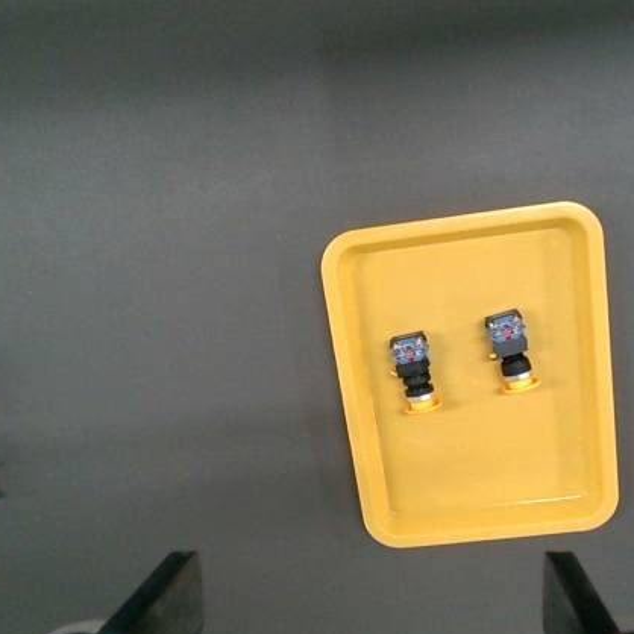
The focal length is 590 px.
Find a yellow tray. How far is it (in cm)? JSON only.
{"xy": [492, 466], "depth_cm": 62.7}
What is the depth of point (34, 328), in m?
0.632
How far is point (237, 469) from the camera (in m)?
0.652
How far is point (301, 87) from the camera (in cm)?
55.4
